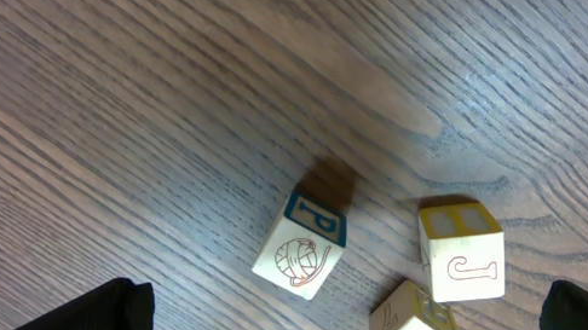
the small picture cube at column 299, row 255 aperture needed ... 30 mm
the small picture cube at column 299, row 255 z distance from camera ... 163 mm
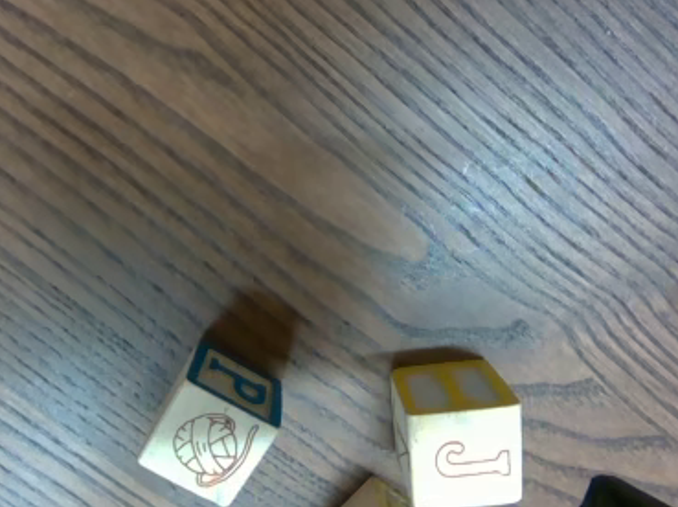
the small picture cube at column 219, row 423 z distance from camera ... 161 mm
